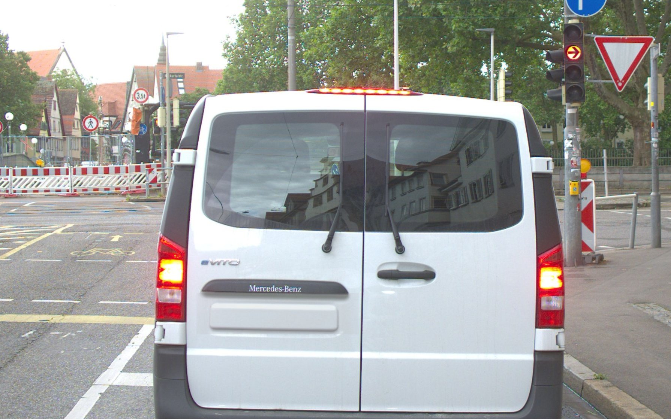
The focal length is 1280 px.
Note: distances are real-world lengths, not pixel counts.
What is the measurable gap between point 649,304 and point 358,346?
863 centimetres

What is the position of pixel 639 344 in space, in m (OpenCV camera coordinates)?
(2.48, 1.10, 10.47)

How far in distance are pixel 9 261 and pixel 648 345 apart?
406 inches

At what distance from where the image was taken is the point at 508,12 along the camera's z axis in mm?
41770

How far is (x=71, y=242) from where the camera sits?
70.3 ft

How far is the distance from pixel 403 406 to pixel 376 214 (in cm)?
83

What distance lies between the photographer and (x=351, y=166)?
5434mm

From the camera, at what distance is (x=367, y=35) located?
48.3m

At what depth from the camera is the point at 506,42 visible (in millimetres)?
49903

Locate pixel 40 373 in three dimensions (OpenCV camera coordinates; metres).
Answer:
(-2.13, 1.18, 9.31)

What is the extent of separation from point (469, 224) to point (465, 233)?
89mm

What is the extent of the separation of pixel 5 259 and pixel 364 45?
31.1 m

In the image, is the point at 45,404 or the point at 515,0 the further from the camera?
the point at 515,0

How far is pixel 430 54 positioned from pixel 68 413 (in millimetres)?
41990

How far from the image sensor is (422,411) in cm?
549

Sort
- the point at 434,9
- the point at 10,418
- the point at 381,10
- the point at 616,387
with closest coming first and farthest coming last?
the point at 10,418
the point at 616,387
the point at 434,9
the point at 381,10

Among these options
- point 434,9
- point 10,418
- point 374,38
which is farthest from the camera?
point 374,38

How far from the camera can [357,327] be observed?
17.9ft

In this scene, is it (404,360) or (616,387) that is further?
(616,387)

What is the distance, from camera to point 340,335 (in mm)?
5466

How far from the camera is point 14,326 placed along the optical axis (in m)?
11.5

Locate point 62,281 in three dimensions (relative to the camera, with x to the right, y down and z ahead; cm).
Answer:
(-328, 86, 1543)
